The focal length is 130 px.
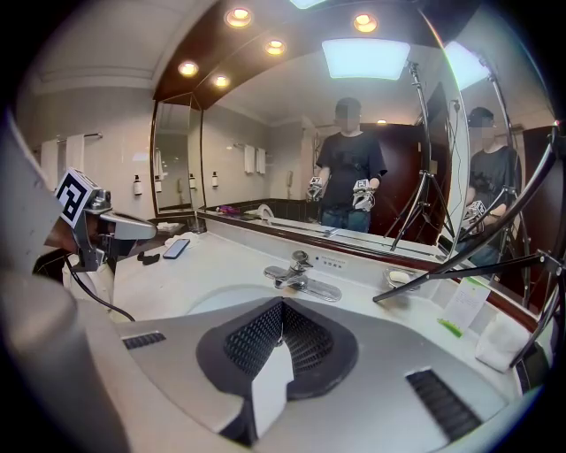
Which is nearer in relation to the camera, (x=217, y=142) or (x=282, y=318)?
(x=282, y=318)

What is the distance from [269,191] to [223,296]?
200.6cm

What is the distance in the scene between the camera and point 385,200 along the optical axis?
127.3cm

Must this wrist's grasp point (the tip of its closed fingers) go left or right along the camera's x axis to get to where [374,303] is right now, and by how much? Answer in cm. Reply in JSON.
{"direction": "right", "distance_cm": 26.9}

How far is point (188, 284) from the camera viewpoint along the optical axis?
38.1 centimetres

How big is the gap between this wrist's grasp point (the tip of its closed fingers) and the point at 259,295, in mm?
307

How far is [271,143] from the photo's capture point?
1926mm

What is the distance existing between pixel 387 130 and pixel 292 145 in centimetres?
128.8

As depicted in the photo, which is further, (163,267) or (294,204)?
(294,204)

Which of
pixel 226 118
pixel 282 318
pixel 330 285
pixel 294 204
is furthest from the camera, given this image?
pixel 294 204

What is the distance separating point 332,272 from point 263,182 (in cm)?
188.0

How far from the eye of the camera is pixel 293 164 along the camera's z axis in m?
1.88

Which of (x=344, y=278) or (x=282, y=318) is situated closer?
(x=282, y=318)

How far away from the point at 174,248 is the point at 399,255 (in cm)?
93.0

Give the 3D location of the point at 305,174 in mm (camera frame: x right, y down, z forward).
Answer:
(314, -807, 1872)

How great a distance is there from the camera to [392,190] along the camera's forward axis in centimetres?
121.6

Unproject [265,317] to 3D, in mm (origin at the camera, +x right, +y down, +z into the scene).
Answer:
(-12, 57, 78)

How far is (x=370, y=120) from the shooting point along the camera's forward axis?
117.0 cm

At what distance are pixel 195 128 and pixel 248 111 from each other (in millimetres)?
809

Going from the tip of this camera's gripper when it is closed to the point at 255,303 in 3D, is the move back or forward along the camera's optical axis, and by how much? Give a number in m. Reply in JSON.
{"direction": "back", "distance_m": 0.018}

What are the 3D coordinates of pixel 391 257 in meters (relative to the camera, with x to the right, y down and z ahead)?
(0.313, 0.083, 0.326)

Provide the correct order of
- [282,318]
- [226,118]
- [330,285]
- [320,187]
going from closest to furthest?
[282,318]
[330,285]
[320,187]
[226,118]

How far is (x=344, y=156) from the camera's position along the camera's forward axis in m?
0.88

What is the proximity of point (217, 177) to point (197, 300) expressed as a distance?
1.37m

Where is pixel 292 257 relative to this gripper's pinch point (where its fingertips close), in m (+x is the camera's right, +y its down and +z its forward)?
(0.031, 0.032, 0.286)

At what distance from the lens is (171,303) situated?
0.950ft

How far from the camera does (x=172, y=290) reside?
0.34 meters
